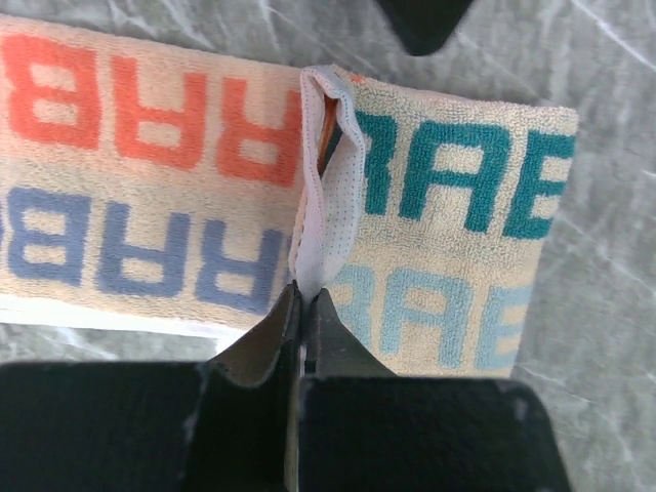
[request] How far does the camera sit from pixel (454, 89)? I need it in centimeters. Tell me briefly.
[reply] Pixel (454, 89) lies at roughly 18.1 cm from the camera.
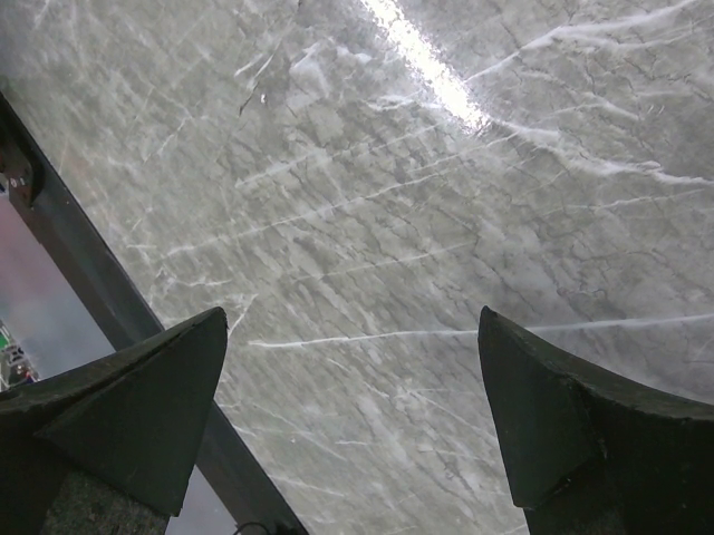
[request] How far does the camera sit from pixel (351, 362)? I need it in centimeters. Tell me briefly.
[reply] Pixel (351, 362) lies at roughly 26.2 cm from the camera.
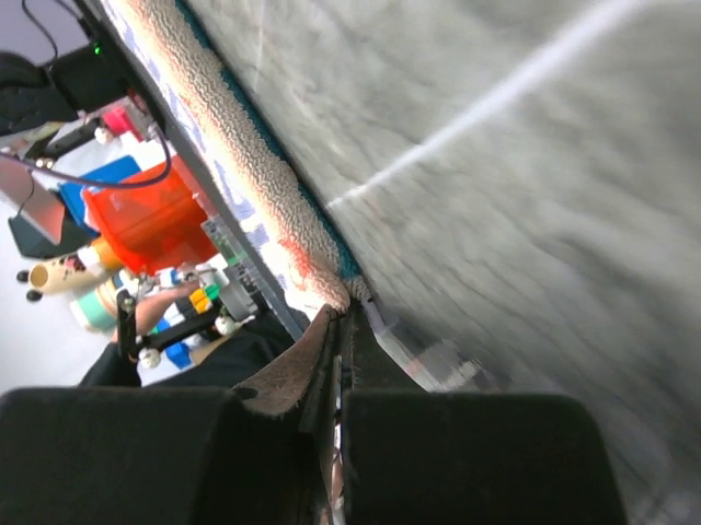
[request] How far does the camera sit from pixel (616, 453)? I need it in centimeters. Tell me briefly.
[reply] Pixel (616, 453) lies at roughly 6.8 cm from the camera.
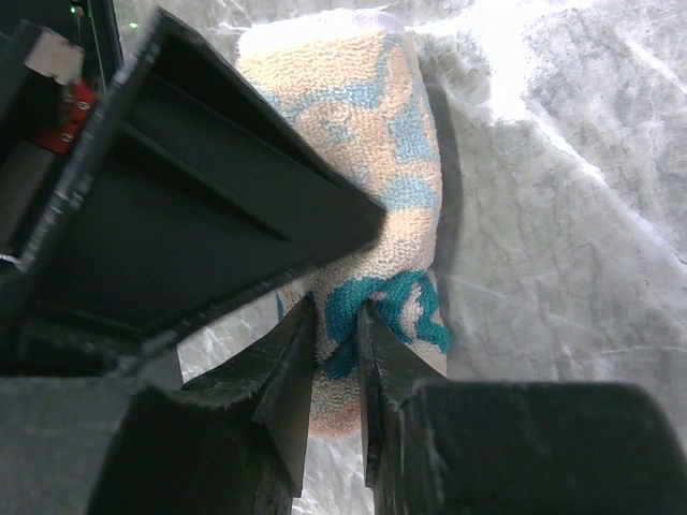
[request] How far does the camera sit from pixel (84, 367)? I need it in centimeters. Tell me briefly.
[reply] Pixel (84, 367) lies at roughly 7.8 cm from the camera.
